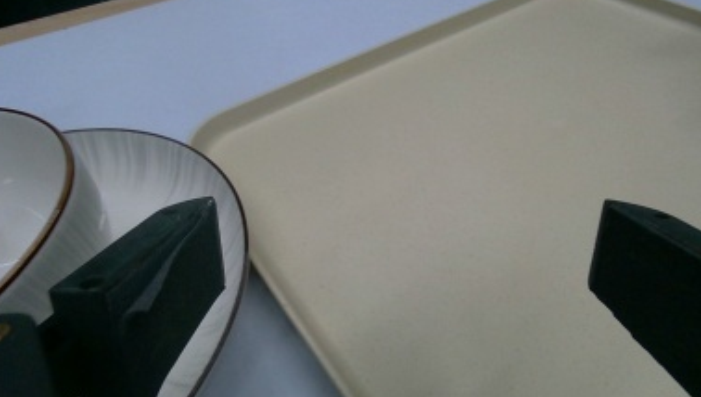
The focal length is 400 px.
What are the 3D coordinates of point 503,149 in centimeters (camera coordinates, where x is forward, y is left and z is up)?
(25.3, -9.8, 3.1)

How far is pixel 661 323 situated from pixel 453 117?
0.719 feet

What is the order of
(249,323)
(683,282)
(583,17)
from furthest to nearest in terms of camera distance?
1. (583,17)
2. (249,323)
3. (683,282)

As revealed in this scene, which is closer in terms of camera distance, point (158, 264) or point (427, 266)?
point (158, 264)

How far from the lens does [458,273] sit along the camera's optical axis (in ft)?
0.646

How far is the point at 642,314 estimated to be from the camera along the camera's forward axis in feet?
0.251

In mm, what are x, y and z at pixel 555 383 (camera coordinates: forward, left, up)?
(161, -84, -76)

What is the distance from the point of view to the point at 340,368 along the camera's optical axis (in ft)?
0.561

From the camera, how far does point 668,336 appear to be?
7.1cm

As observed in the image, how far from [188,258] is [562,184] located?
0.220 metres

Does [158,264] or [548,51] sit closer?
[158,264]

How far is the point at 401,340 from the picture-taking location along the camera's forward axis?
177 millimetres

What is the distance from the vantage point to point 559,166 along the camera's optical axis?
241mm

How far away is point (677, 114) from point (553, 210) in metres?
0.142

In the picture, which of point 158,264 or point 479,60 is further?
point 479,60

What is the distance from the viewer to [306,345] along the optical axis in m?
0.180

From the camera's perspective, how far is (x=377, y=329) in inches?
7.10

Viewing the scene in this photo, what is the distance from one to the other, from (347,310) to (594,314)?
0.113 metres

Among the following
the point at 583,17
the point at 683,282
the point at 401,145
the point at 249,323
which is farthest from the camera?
the point at 583,17

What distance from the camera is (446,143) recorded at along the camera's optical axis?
25.9cm

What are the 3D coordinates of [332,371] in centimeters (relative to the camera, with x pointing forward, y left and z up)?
(16.2, 0.7, -7.0)

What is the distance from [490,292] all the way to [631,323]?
0.369ft

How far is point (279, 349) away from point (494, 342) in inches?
3.72
